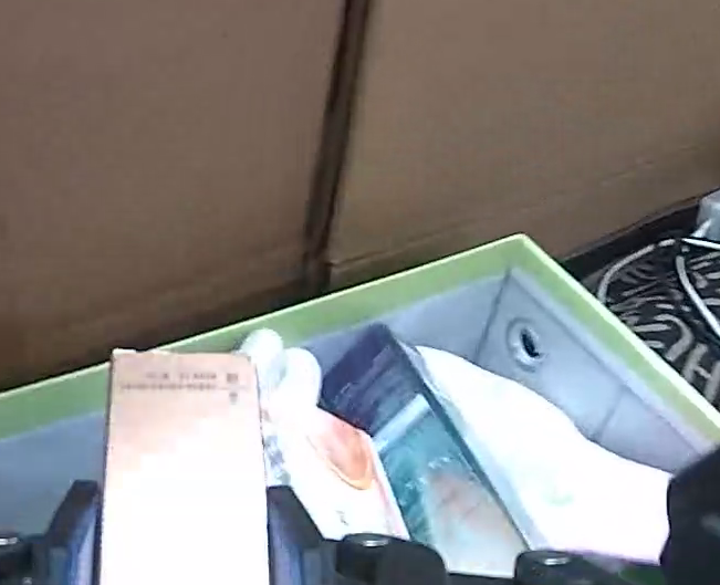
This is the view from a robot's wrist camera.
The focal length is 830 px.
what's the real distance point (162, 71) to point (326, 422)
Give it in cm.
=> 11.5 cm
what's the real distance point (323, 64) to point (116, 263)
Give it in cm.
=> 9.9 cm
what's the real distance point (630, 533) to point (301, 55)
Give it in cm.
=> 19.1 cm
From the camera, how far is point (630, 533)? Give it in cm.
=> 25.3 cm
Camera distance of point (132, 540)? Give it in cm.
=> 12.3 cm
